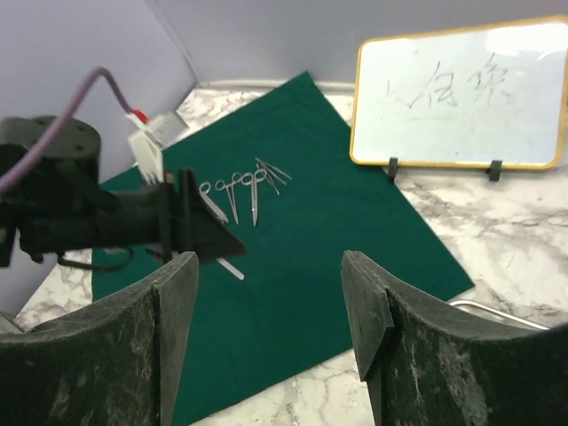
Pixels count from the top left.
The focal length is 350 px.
### Need the closer of the surface at (16, 125) and the surface at (431, 98) to the camera. Reply in plain English.
Between the surface at (16, 125) and the surface at (431, 98), the one more in the foreground is the surface at (16, 125).

### How far away does the surface at (382, 306) sit from the point where this was shot? Reply in plain English.
From the lens, the surface at (382, 306) is about 0.092m away.

### Depth estimate for the surface at (145, 223), please. Reply in plain English.
Relative to the camera, the surface at (145, 223) sits at a depth of 0.349m.

### What's the camera's distance to the surface at (39, 215)? Reply in plain English.
Relative to the camera, the surface at (39, 215) sits at a depth of 0.293m.

### Looking at this photo, what's the depth of the surface at (428, 289)? Reply in plain English.
The camera sees the surface at (428, 289) at a depth of 0.469m.

